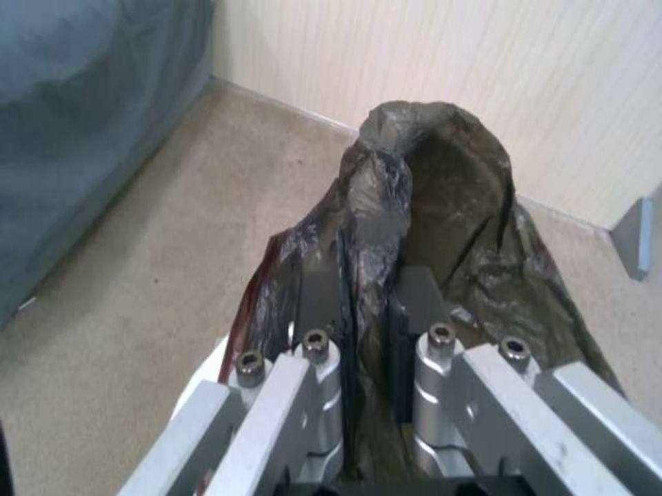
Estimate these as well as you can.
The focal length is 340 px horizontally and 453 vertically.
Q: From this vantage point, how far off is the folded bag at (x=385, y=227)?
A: 12.8 centimetres
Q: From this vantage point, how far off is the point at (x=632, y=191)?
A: 89.4 centimetres
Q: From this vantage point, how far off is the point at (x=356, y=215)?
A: 13.1 centimetres
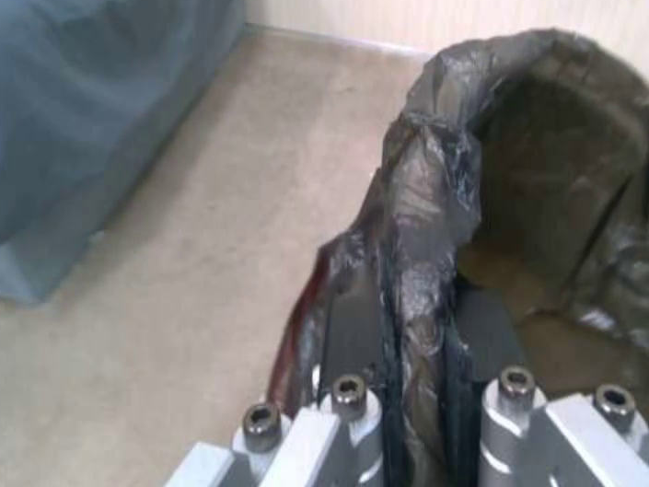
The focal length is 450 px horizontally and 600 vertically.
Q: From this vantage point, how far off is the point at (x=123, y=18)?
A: 62.8 centimetres
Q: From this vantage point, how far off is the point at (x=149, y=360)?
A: 57.8 centimetres
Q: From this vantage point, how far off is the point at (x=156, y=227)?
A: 73.2 centimetres
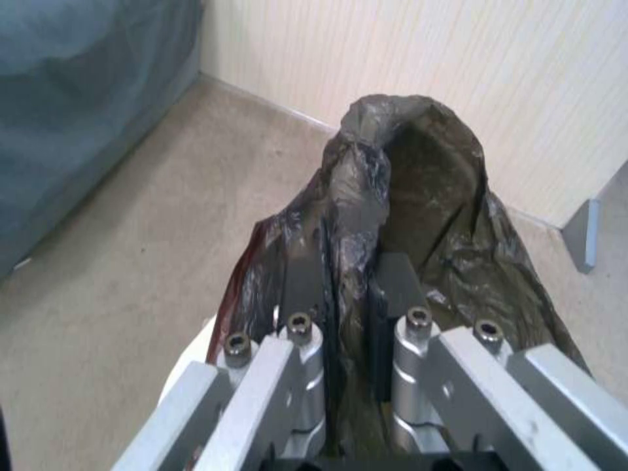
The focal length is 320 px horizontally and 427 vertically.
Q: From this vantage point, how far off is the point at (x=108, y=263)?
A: 54.4 centimetres
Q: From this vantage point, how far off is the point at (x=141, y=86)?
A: 58.7 centimetres
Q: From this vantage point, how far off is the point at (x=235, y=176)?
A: 75.3 centimetres
